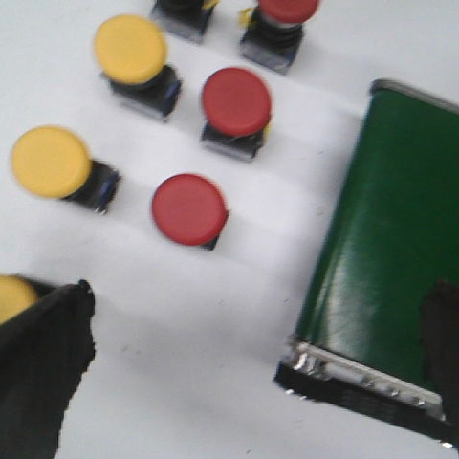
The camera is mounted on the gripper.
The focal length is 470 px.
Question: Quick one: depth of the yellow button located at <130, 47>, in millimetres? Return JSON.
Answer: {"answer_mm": 247}

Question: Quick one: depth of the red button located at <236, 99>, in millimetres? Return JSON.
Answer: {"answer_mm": 249}

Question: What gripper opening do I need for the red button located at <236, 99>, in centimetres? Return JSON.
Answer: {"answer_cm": 4}

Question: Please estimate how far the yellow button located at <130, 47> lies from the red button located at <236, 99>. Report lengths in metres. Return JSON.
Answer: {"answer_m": 0.06}

